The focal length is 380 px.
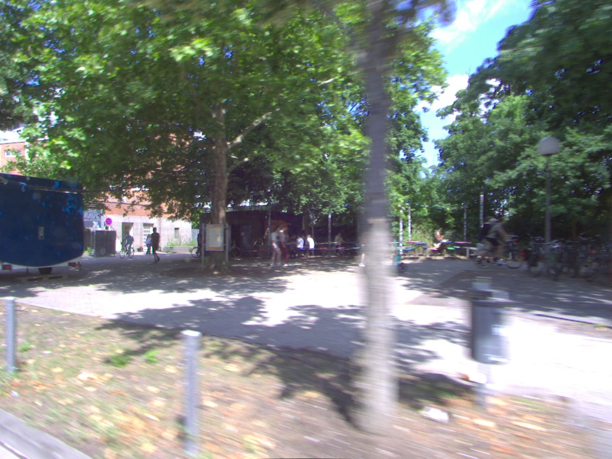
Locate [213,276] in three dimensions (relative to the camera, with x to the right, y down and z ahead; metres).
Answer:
(-2.92, 1.43, 11.77)

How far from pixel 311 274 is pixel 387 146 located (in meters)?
9.90

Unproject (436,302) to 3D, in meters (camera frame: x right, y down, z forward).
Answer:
(2.56, 1.37, 7.37)

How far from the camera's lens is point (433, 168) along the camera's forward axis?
2953 centimetres

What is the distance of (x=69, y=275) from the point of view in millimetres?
11887

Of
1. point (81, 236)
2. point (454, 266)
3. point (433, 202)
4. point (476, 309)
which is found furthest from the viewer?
point (433, 202)

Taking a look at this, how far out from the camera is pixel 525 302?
7.25 meters

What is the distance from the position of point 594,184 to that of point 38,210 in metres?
24.4

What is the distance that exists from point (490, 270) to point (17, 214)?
15207 millimetres

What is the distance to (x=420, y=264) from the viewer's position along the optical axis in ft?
51.7

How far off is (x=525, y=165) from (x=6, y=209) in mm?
20666

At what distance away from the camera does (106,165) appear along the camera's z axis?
13231mm

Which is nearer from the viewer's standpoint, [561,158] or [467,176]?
[561,158]

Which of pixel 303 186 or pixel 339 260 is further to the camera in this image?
pixel 339 260

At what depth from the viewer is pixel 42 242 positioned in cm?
1110

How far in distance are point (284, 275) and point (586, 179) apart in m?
18.3

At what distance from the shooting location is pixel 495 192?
22.7 meters

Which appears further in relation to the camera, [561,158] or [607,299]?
[561,158]

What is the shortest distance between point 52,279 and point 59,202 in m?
2.27

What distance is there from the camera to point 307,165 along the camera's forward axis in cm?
989

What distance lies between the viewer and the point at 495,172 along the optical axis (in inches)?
747

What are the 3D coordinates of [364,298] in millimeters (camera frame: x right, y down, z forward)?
(1227, 1386, 7860)

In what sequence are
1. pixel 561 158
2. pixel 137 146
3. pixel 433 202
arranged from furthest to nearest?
1. pixel 433 202
2. pixel 561 158
3. pixel 137 146
